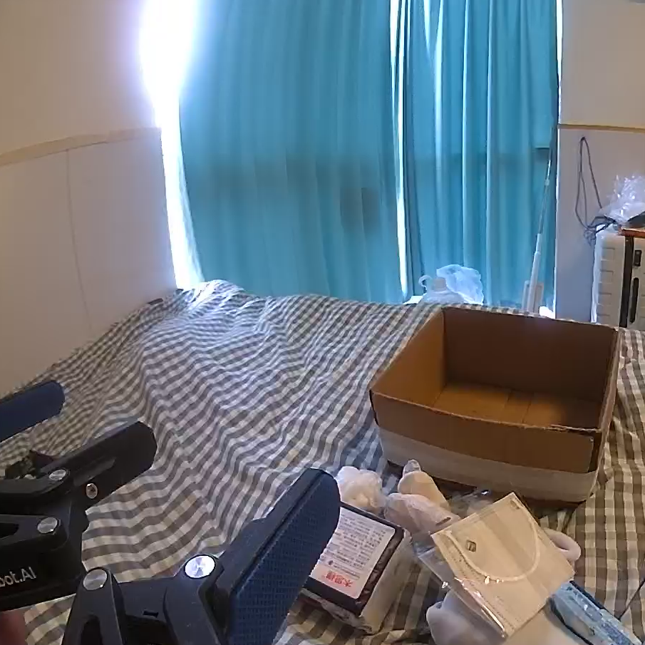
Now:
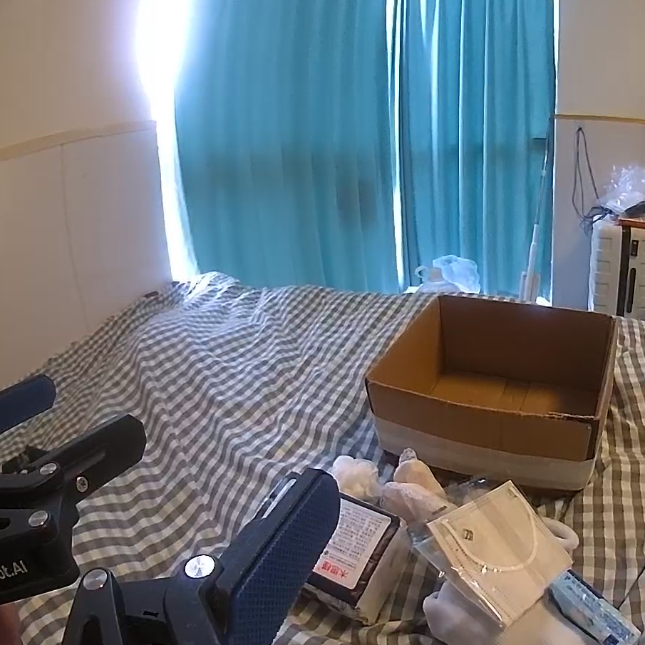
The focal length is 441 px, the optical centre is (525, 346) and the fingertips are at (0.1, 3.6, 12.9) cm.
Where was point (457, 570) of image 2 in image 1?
[460, 581]
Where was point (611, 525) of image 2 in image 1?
[613, 536]
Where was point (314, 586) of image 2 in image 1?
[318, 595]
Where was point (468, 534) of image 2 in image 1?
[471, 545]
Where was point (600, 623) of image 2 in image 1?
[601, 633]
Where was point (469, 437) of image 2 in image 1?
[473, 448]
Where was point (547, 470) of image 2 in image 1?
[550, 481]
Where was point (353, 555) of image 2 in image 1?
[358, 565]
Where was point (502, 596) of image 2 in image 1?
[505, 606]
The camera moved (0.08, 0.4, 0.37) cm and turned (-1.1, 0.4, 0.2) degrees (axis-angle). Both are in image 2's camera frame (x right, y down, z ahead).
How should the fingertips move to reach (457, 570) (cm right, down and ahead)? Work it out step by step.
In image 1: (460, 581)
Lens distortion: too large to triangulate
Estimated depth ≈ 25.5 cm
Right of the camera ≈ -4.4 cm
Down from the camera ≈ 14.4 cm
Offset = (right, down, depth) - fingertips = (-4.4, 14.4, 25.5) - (0.1, 3.6, 12.9) = (-4.5, 10.8, 12.6) cm
If I closed now, would that point be between the fingertips? no
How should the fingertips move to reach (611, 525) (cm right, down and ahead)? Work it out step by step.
In image 1: (613, 536)
Lens distortion: too large to triangulate
Estimated depth ≈ 35.9 cm
Right of the camera ≈ 7.6 cm
Down from the camera ≈ 15.7 cm
Offset = (right, down, depth) - fingertips = (7.6, 15.7, 35.9) - (0.1, 3.6, 12.9) = (7.5, 12.1, 23.0) cm
If I closed now, would that point be between the fingertips? no
